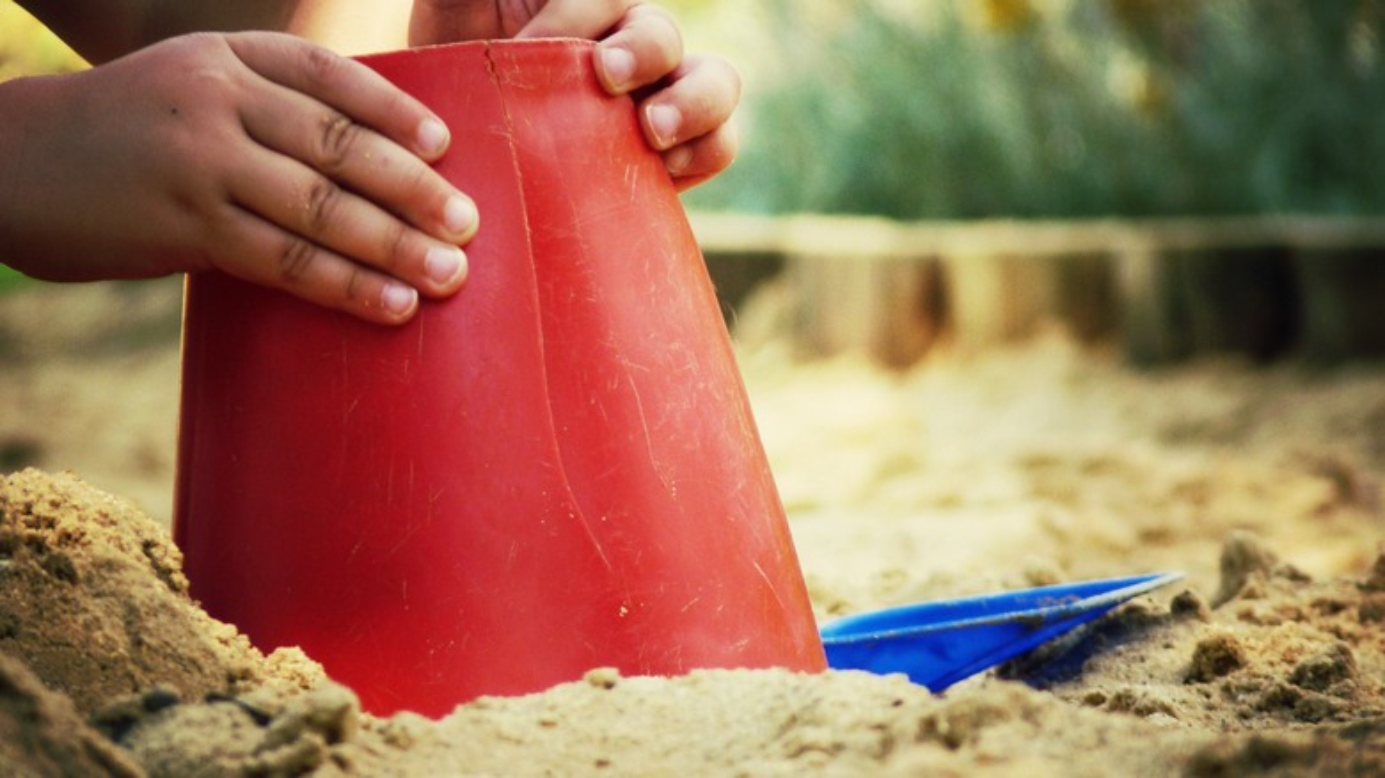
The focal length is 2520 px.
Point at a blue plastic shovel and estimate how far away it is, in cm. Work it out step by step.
Position in the image: (972, 629)
Edge pixels: (830, 658), (1181, 576)
Size in pixels = sqrt((1181 - 830)^2 + (658 - 576)^2) = 360 px
Real size ≈ 10.1 cm
Depth = focal length * real size / size in pixels = 2520 * 10.1 / 360 = 70.7 cm
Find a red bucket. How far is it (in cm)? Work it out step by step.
Position in the image: (494, 430)
Edge pixels: (382, 713), (627, 100)
Size in pixels = sqrt((627 - 382)^2 + (713 - 100)^2) = 660 px
Real size ≈ 16.5 cm
Depth = focal length * real size / size in pixels = 2520 * 16.5 / 660 = 63.0 cm
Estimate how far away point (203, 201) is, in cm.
61.4
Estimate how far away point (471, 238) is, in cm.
62.5
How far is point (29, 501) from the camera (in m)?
0.621
